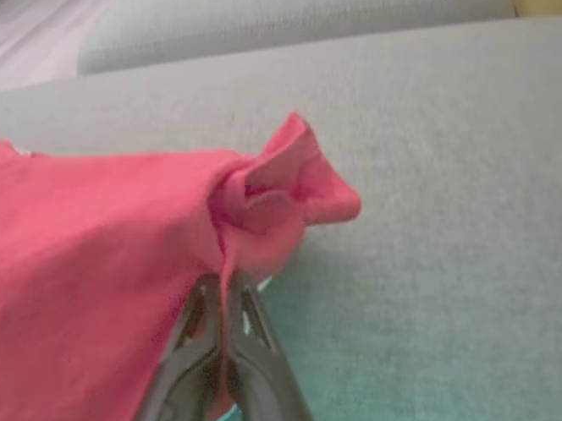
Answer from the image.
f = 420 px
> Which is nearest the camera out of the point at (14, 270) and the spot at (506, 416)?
point at (14, 270)
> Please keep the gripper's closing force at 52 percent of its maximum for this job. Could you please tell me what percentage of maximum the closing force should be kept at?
52 percent
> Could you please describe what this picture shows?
A dark gripper is at a piece of soft cloth with a bunched-up corner, above a plain grey surface.
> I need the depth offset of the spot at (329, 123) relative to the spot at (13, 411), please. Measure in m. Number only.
0.145
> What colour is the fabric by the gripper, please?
Pinkish red
